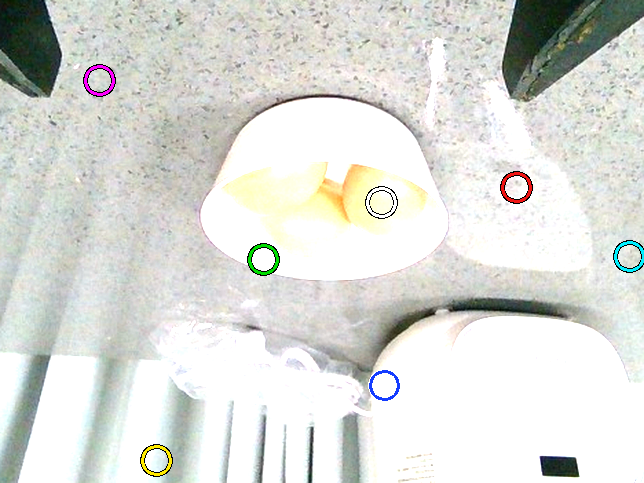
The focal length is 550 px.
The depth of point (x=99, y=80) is 24.5 centimetres.
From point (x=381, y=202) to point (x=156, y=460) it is 52.1 centimetres.
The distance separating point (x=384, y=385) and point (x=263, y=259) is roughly 24.3 centimetres.
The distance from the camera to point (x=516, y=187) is 31.6 centimetres.
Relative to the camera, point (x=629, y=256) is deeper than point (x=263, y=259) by 8.7 centimetres.
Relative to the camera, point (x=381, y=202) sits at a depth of 25.9 centimetres.
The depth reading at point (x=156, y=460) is 64.8 centimetres.
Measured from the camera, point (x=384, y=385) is 49.8 centimetres away.
